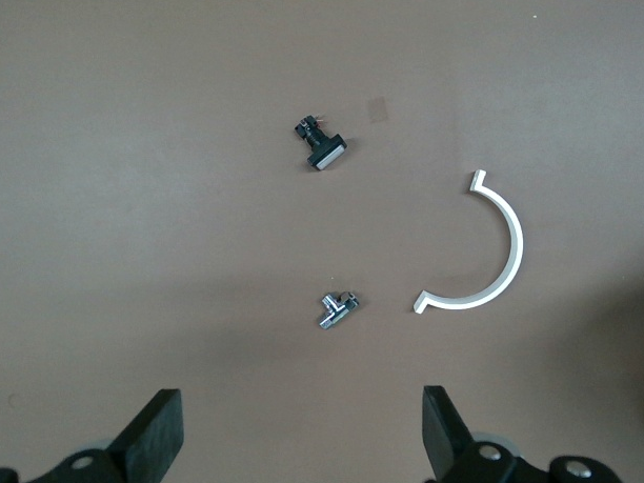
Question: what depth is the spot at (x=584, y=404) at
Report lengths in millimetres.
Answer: The camera is separated from the spot at (x=584, y=404) by 519 mm.

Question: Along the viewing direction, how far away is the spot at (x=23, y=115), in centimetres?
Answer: Measured from the camera, the spot at (x=23, y=115) is 56.4 cm away.

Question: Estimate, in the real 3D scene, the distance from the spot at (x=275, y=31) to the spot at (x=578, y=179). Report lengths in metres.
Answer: The straight-line distance between the spot at (x=275, y=31) and the spot at (x=578, y=179) is 0.418 m.

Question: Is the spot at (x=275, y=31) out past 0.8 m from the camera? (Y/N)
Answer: N

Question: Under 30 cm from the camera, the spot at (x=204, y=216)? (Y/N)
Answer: N

